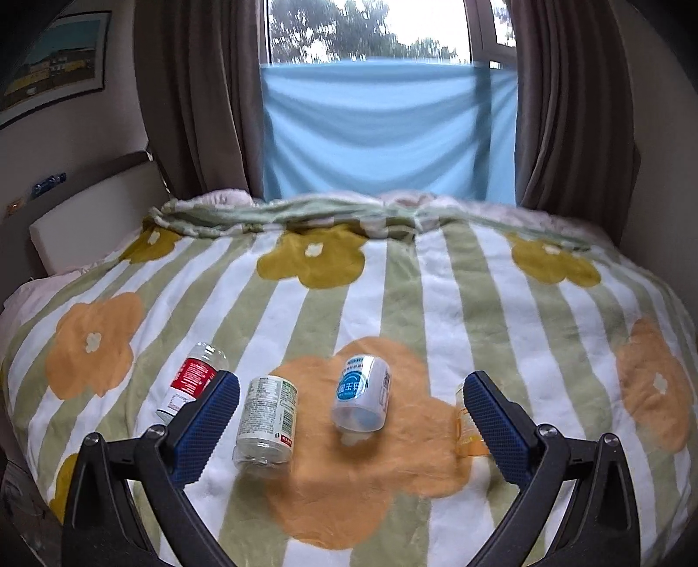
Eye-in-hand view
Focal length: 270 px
What distance is the point at 343,118 from the camera at? Give it in millimetres. No need to be exact. Write numbers in words.
eight hundred ninety-two millimetres
Could you figure out which of the point at 311,418 and the flower-striped blanket located at 436,284 is farther away?
the flower-striped blanket located at 436,284
Depth reading at the point at 176,164? Give it in millimetres. No need to be exact. Write numbers in words.
eight hundred sixty-eight millimetres
I need to know which of the point at 545,419 and the point at 319,328 is farther from the camera.
the point at 319,328
quick q: the point at 531,213 under 2000 millimetres from the cam?
yes
how far is it the flower-striped blanket located at 436,284 to the point at 545,419
Give it in millimetres. No need to be exact. Write numbers in words.
three hundred two millimetres
What's the camera depth reading for the point at 338,341? Give it in millimetres. No need to be exact. Write numbers in words.
three hundred ninety-eight millimetres
How far apart, point to point, are the point at 531,213 and the point at 319,328? Give it in millimetres. No need to be exact. Write numbers in words.
eight hundred twenty-one millimetres
